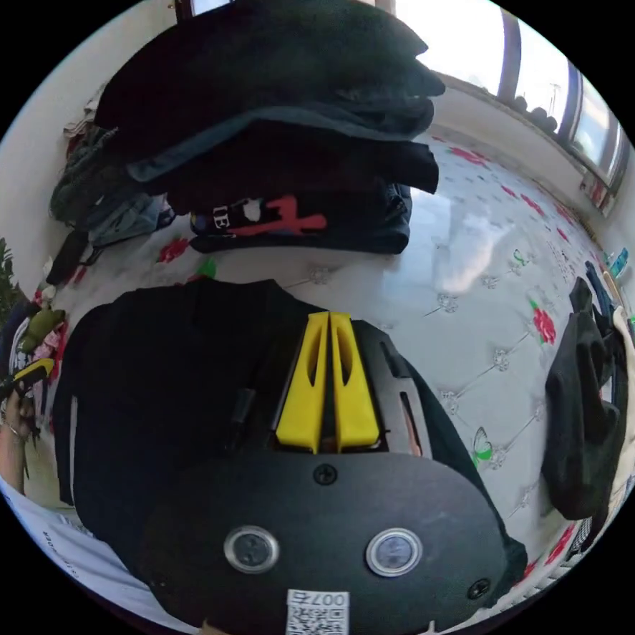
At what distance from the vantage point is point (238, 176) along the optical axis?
23.9 centimetres

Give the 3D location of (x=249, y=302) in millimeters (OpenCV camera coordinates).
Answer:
(-108, -24, 309)

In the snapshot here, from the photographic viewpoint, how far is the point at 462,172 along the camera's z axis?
58.2 centimetres

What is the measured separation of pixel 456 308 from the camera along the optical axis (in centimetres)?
30.9

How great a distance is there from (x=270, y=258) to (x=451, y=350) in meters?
0.357

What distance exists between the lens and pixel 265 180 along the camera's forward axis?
251 mm

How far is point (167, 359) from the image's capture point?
0.889 feet

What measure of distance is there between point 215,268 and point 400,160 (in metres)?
0.367

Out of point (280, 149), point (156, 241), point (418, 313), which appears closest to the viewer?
point (280, 149)

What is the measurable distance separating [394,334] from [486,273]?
0.294 m

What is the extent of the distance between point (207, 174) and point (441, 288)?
16.90 inches

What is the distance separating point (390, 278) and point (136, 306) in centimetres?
50.9

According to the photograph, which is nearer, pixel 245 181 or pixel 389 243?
pixel 245 181

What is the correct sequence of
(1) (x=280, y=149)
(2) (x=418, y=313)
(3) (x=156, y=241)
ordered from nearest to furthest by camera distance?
(1) (x=280, y=149)
(2) (x=418, y=313)
(3) (x=156, y=241)

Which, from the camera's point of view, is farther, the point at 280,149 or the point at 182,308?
the point at 182,308

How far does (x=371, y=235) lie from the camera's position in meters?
0.337

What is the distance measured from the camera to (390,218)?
1.049ft

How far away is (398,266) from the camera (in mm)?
351

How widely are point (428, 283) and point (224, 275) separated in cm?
38.2

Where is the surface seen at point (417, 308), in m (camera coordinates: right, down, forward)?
(0.166, -0.014, 0.310)

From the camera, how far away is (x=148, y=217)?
40.7 cm

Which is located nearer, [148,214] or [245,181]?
[245,181]

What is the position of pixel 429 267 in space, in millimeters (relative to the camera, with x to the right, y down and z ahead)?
(216, -97, 349)
